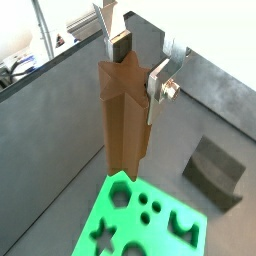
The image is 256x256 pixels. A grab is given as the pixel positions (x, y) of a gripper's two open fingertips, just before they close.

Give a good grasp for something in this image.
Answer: [[202, 197], [207, 172]]

